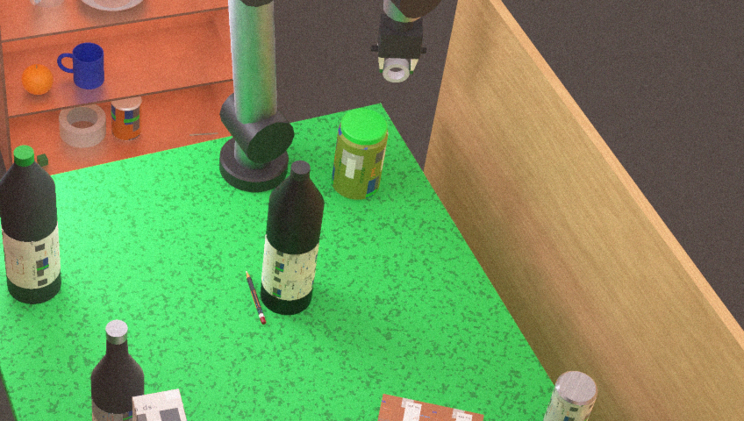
**Let me know the depth of the jar @ <360, 153>. [metres] Answer in JSON.**
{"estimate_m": 2.57}

**Camera distance of the point at <166, 60> in metres? Answer in JSON.**
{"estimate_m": 3.52}

**Could you estimate how far the bottle @ <291, 242> is from the camera in metres? Answer in JSON.**
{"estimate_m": 2.33}

**How far back from the lens is the point at <132, 307> in metres? Answer in JSON.**
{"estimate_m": 2.44}

**Range to the point at <54, 331> in metres? Answer in JSON.**
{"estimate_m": 2.39}

**Tell me the distance from the camera to the point at <134, 330>. [metres] Answer in JSON.**
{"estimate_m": 2.41}

**Looking at this photo, what's the depth of the point at <548, 418> in metres? Answer in JSON.**
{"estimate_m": 2.33}

